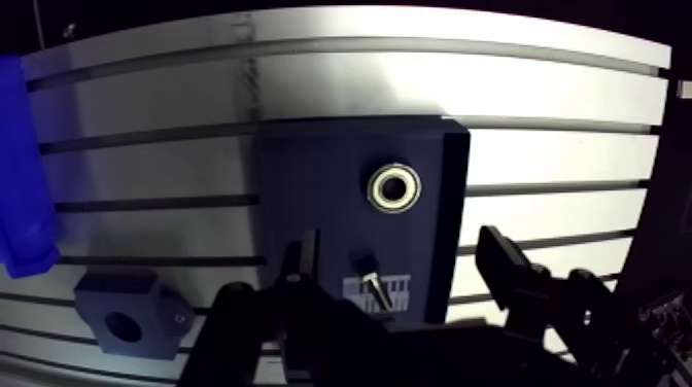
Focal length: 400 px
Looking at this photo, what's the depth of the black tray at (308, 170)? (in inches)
10 in
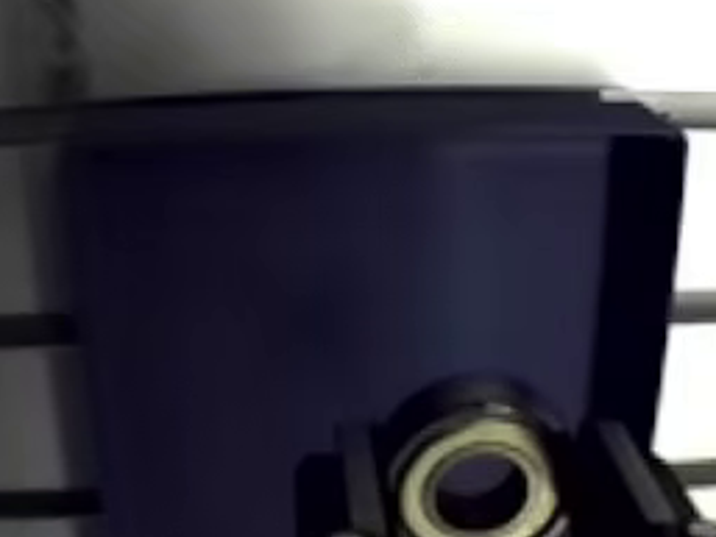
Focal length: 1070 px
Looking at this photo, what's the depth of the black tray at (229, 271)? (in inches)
9 in
